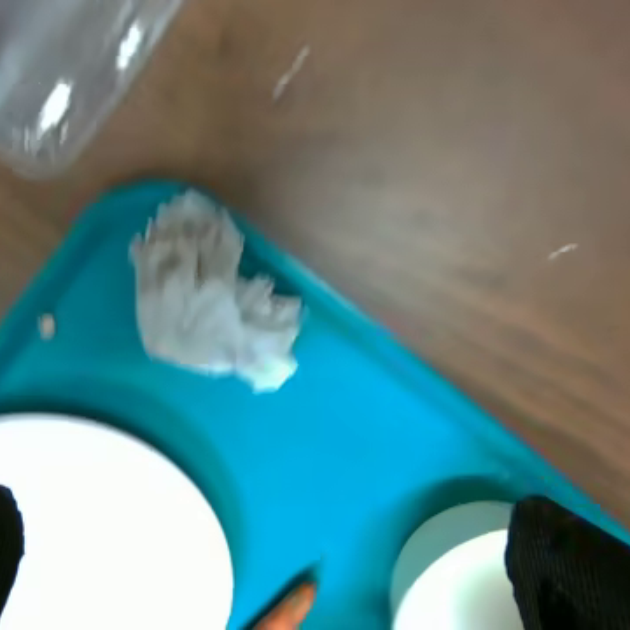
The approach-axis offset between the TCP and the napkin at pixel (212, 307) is 15.5 cm.
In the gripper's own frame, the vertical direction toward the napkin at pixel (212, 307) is down.
